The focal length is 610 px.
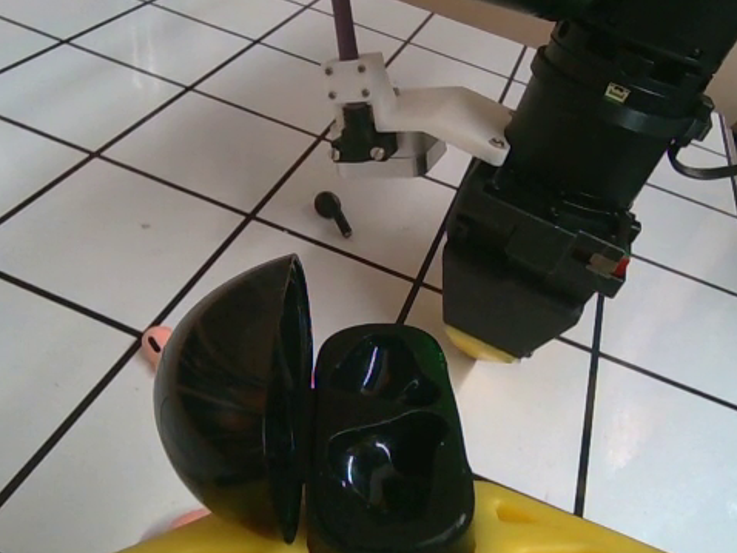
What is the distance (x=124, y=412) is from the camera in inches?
9.52

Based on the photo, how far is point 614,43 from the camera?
0.195 metres

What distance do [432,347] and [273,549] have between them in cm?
4.2

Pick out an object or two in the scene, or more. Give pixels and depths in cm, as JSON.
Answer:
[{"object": "loose earbud", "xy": [333, 208], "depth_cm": 35.0}, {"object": "tiles", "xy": [45, 211], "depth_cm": 31.3}, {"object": "open case", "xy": [352, 438], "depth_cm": 7.9}]

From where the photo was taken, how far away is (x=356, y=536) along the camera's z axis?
6.6cm

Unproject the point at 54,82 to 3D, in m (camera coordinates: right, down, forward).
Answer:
(-0.203, -0.125, 0.398)

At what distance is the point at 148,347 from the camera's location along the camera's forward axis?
25.6cm

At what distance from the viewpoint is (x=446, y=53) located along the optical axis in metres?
0.559

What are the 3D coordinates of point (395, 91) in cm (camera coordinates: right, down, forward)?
(1.1, -7.6, 25.4)

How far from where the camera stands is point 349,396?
0.085 meters

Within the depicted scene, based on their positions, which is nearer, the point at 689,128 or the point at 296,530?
the point at 296,530

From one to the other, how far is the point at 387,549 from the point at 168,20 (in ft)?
1.695

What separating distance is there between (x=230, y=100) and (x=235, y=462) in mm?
397

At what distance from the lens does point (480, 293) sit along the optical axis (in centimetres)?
24.4

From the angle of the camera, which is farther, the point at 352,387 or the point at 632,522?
the point at 632,522

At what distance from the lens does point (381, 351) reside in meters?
0.098

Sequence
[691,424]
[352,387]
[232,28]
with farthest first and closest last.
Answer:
[232,28] → [691,424] → [352,387]
